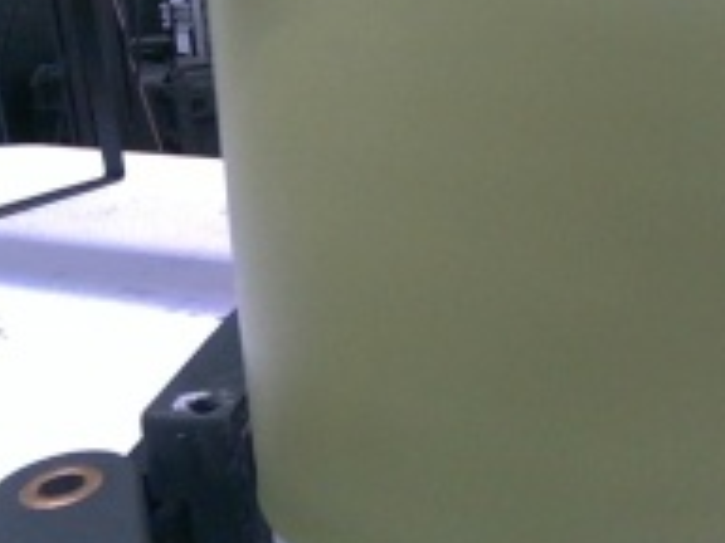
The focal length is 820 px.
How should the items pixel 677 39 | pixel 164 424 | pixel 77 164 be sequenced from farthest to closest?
pixel 77 164
pixel 164 424
pixel 677 39

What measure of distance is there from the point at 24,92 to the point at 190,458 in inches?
83.65

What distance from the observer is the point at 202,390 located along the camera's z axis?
0.08m

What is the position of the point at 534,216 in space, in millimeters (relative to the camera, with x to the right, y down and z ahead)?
(11, -4, 53)

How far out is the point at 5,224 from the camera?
0.43m

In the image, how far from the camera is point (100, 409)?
0.803 feet

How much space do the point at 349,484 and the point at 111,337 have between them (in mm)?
244

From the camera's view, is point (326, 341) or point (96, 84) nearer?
point (326, 341)

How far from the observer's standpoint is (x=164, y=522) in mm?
77

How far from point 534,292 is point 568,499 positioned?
1.6 centimetres

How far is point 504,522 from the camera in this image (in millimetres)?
60

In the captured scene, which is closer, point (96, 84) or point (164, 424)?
point (164, 424)

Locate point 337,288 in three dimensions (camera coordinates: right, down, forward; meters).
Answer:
(-0.001, 0.001, 0.058)

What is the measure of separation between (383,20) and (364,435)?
2.9cm

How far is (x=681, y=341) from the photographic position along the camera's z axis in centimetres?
5.3

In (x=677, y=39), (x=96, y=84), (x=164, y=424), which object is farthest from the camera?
(x=96, y=84)

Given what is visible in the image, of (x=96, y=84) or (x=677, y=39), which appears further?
(x=96, y=84)

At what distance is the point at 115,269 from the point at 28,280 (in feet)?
0.10

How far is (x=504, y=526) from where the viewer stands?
2.35 inches

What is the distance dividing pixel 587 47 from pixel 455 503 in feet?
0.11

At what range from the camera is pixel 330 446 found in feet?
0.20

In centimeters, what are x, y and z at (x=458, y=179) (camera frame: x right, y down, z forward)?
(0.6, -0.6, 5.3)

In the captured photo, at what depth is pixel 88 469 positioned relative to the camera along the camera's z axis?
0.252 ft
